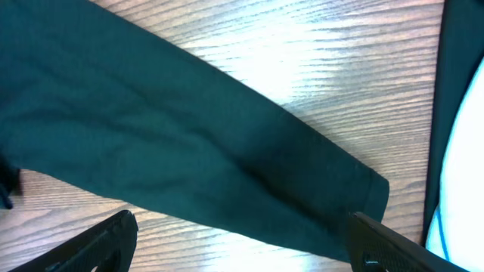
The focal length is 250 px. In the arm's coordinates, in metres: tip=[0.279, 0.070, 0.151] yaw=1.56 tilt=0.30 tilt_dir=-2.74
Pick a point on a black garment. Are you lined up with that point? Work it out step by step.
Black garment: at (461, 47)
Spot straight below the gripper: (259, 145)
Gap right in the picture ≈ 0.170 m
Gap up in the picture ≈ 0.092 m
Picture right, in the arm's axes = (cos(yaw), sin(yaw)) = (cos(1.56), sin(1.56)) = (0.011, 1.000)
Picture up, in the arm's axes = (-sin(yaw), cos(yaw)) = (-1.000, 0.011)
Move = gap right × picture right + gap up × picture up = 0.170 × (0.011, 1.000) + 0.092 × (-1.000, 0.011) = (-0.090, 0.171) m
Goal = tip + move = (0.279, 0.070) + (-0.090, 0.171) = (0.189, 0.241) m
Length of the move = √((-0.090)² + 0.171²) = 0.193 m
Lined up (within 0.02 m)? 0.193 ≥ 0.02, so no
